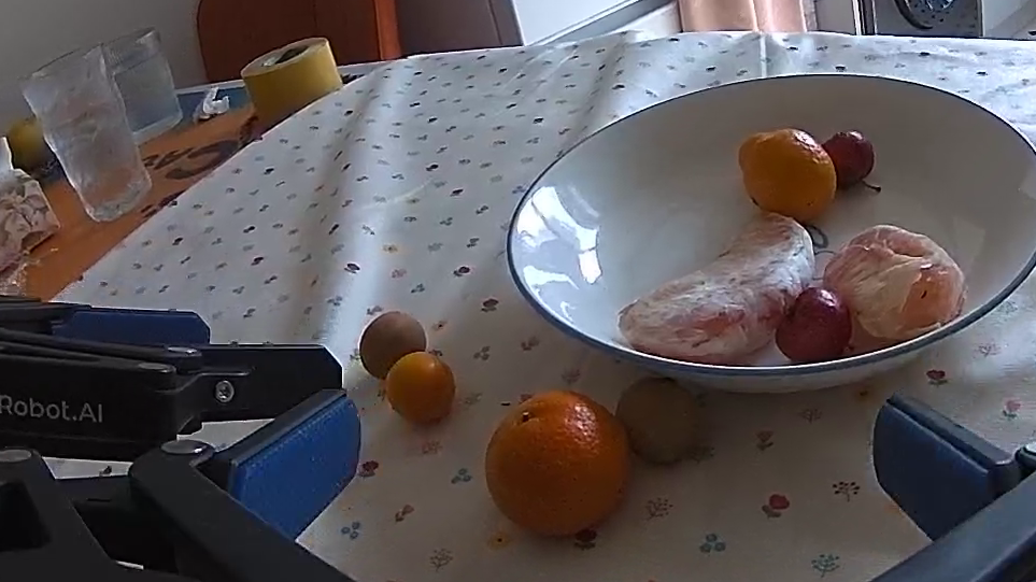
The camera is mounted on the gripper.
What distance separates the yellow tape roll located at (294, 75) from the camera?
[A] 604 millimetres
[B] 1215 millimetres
[A]
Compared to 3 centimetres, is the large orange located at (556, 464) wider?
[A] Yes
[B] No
[A]
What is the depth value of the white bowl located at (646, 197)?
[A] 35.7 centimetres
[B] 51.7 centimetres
[A]
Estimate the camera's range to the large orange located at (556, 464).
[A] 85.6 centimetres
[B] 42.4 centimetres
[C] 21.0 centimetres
[C]
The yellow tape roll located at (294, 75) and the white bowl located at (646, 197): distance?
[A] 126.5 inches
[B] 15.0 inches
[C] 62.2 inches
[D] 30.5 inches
[B]
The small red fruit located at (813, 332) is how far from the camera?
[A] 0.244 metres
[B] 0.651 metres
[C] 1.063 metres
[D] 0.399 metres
[A]
